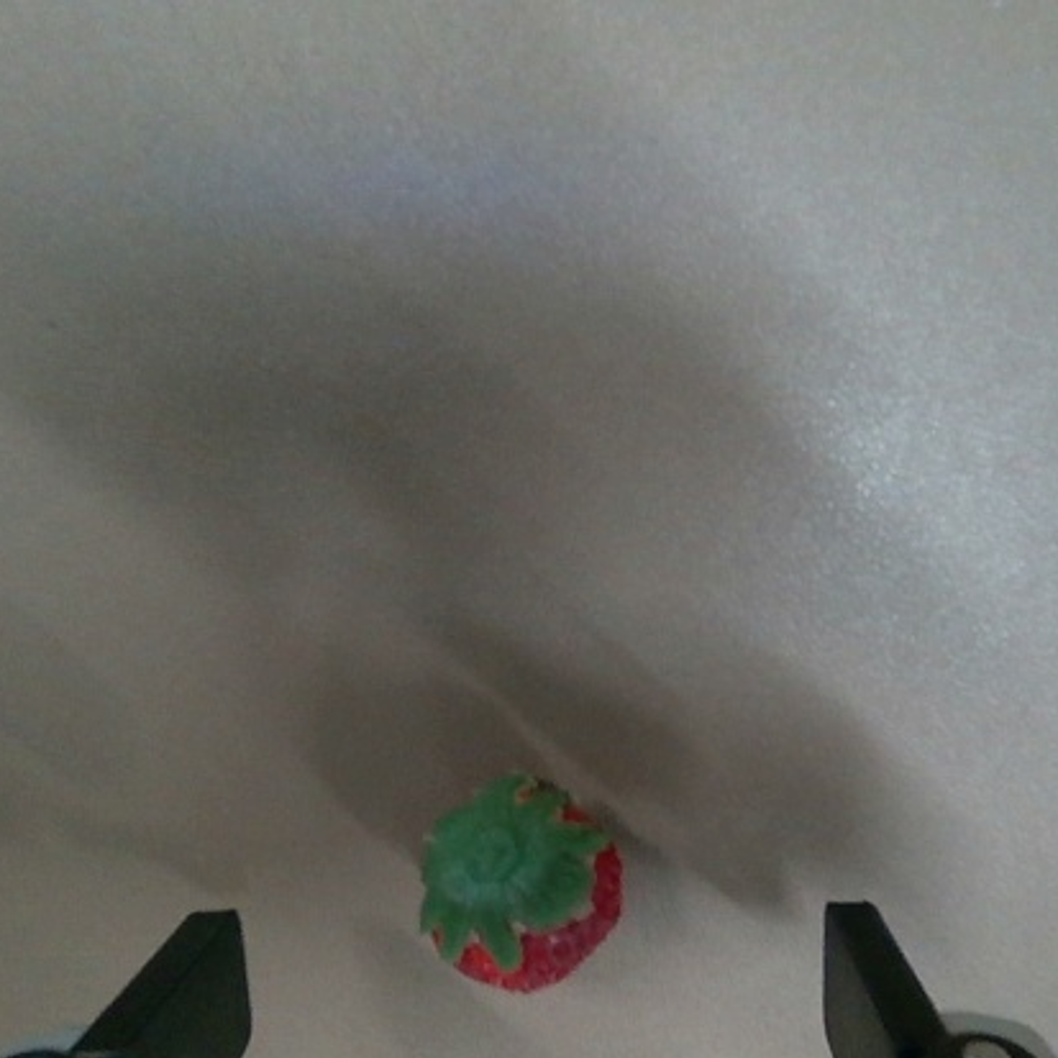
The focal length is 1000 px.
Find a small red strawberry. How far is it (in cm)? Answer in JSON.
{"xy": [521, 872], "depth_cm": 15.3}
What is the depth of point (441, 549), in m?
0.156
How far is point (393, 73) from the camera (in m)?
0.142
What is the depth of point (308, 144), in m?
0.144
